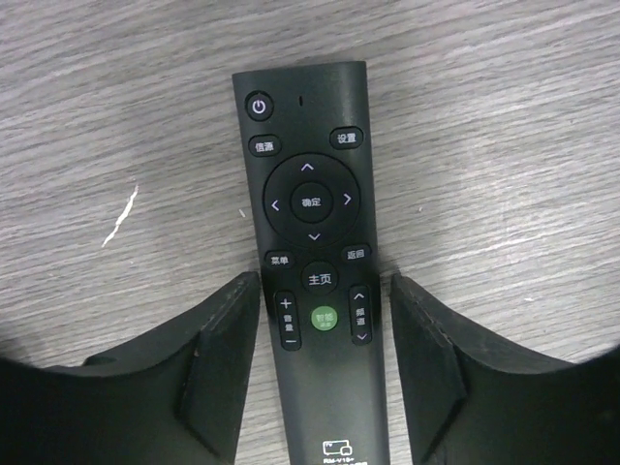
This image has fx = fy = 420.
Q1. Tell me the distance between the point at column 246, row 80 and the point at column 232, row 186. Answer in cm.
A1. 3.7 centimeters

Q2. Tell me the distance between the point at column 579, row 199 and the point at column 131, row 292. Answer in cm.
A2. 16.2 centimeters

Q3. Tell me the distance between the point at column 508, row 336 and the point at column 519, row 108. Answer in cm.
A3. 8.4 centimeters

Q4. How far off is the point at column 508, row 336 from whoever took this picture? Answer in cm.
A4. 15.5 centimeters

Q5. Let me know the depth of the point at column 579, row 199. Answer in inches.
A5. 5.5 inches

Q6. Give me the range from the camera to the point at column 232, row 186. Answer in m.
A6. 0.142 meters

